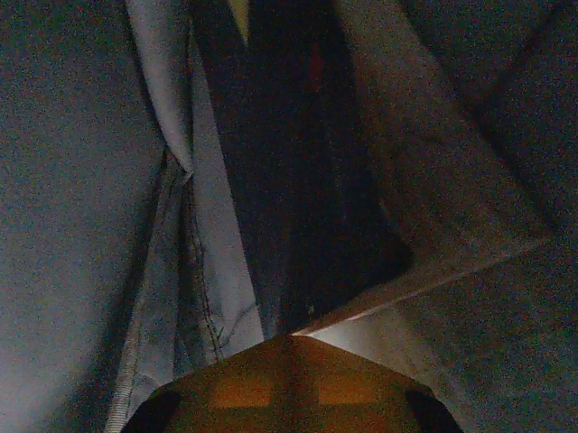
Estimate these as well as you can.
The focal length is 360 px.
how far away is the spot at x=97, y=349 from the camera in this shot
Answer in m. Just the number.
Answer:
0.18
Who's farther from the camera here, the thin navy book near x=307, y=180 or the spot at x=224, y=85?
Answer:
spot at x=224, y=85
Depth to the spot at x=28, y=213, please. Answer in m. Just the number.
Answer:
0.15
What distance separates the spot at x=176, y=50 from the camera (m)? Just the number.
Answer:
0.20
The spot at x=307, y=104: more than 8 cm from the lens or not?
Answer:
Yes
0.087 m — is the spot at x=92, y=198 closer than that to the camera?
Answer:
No
